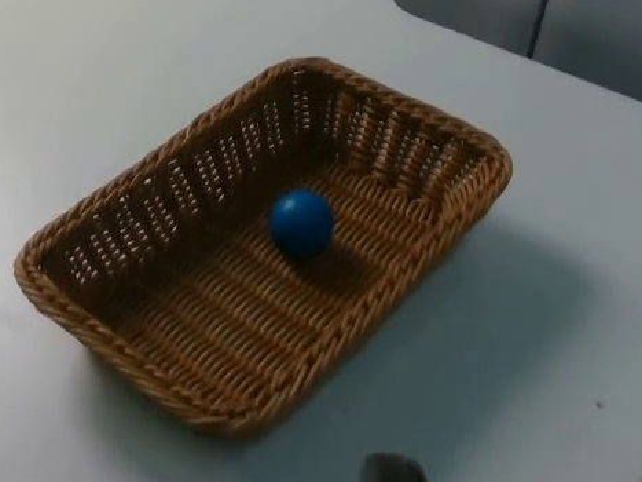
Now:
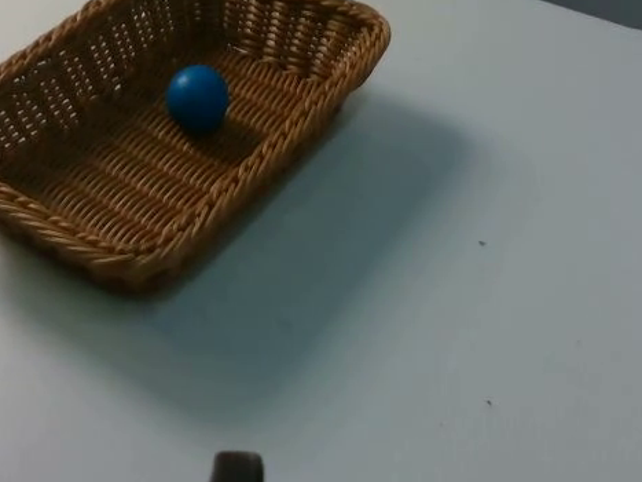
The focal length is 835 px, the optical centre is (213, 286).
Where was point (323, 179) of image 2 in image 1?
[429, 315]
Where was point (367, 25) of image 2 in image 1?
[487, 156]
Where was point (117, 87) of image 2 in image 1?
[220, 198]
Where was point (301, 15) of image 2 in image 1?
[416, 136]
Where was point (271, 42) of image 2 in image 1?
[382, 158]
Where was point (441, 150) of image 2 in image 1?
[559, 289]
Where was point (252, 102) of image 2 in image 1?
[358, 223]
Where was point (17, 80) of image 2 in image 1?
[122, 200]
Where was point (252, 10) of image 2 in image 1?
[364, 124]
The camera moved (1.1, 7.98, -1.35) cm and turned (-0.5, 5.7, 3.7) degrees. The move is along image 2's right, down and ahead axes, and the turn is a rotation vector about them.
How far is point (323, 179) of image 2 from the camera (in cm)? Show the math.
Same point in image 1: (429, 315)
Lens distortion: small
Corrected for the turn = (429, 315) rotated by (0.5, -5.7, -3.7) degrees = (343, 296)
Parallax in y = 296 - 179 = 117 px
Pixels from centre = 296 - 286 = 10 px
Depth = (focal length * move down - pixels from centre * move ahead) / parallax = (835 * 7.98 - 10 * (-1.35)) / 117 = (6663.3 - (-13.5)) / 117 = 6676.8 / 117 = 57.1 cm
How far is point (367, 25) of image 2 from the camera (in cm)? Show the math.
Same point in image 1: (487, 156)
Lens distortion: small
Corrected for the turn = (487, 156) rotated by (0.5, -5.7, -3.7) degrees = (389, 138)
Parallax in y = 138 - 25 = 113 px
Pixels from centre = 138 - 286 = -148 px
Depth = (focal length * move down - pixels from centre * move ahead) / parallax = (835 * 7.98 - (-148) * (-1.35)) / 113 = (6663.3 - 199.8) / 113 = 6463.5 / 113 = 57.2 cm
